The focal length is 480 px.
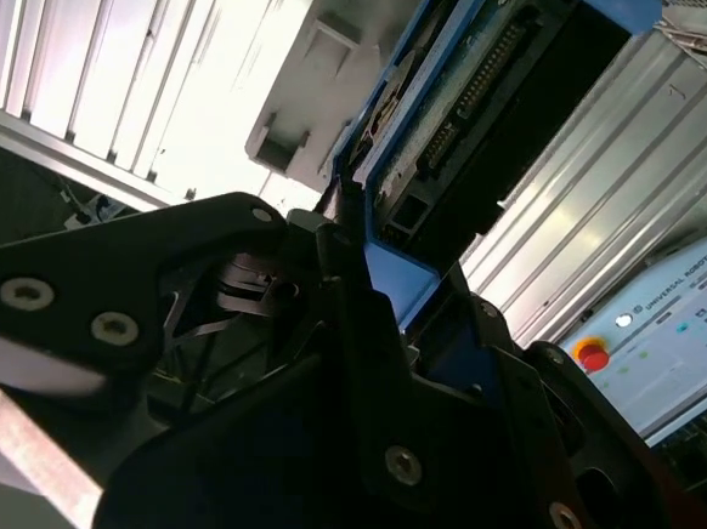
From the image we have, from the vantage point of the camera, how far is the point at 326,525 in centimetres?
6.0

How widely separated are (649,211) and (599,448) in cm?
46.9

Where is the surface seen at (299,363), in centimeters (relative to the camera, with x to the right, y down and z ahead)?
(-0.9, 1.7, 8.2)

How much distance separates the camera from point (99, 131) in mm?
449

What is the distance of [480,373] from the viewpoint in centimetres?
10.2

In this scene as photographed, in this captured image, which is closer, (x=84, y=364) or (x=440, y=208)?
(x=84, y=364)

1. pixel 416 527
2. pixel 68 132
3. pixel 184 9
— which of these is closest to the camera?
pixel 416 527

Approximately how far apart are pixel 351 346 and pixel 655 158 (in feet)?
1.599

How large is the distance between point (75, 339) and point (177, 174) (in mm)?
441

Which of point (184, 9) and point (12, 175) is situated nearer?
point (184, 9)

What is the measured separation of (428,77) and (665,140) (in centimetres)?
41.4

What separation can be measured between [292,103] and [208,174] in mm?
113

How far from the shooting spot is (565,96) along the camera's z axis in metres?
0.105

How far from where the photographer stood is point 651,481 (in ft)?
0.294

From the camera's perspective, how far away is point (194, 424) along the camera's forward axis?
6.5cm

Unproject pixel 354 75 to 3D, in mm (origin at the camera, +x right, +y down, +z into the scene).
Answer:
(1, -162, 410)

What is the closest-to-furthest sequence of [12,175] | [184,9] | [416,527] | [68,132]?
[416,527] → [184,9] → [68,132] → [12,175]

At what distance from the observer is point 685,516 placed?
0.084 metres

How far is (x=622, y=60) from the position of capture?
0.409 metres

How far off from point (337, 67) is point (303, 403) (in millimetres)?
381

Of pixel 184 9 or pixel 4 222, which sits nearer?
pixel 184 9

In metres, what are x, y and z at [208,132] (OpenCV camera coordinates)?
(-0.135, -0.123, 0.449)

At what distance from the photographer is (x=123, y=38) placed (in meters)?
0.407
